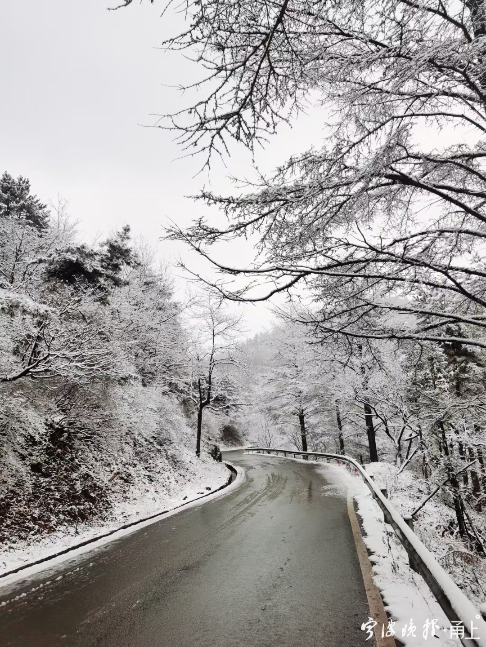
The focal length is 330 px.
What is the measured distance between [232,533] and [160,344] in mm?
11441

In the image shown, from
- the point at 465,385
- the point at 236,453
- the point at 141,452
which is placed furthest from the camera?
the point at 236,453

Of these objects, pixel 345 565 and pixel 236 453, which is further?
pixel 236 453

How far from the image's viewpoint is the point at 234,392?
33250 millimetres

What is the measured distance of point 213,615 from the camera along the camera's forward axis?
371 cm

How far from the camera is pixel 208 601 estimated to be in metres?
4.02

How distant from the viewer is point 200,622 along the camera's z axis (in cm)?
356

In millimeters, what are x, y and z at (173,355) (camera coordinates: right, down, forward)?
(-4037, 1856, 18812)

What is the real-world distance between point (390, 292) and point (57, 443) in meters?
9.31

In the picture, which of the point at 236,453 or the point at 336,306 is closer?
the point at 336,306

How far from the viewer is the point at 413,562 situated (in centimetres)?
432

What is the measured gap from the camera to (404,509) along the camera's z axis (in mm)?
9781

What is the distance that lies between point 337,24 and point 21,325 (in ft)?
24.4

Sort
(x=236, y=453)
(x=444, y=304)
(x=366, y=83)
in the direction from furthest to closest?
(x=236, y=453) > (x=444, y=304) > (x=366, y=83)

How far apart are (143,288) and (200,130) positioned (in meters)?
16.5

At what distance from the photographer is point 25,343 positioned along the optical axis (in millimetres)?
7801

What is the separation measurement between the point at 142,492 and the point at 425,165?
11.3m

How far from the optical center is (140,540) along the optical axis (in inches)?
266

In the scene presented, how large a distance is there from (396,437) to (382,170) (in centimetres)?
1667

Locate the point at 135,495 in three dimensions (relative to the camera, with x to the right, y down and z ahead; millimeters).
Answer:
(-3317, 5320, 10078)

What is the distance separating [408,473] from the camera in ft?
49.2

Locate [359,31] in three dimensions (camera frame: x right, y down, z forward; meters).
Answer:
(1.37, -3.43, 3.83)

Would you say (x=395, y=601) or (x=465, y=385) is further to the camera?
(x=465, y=385)
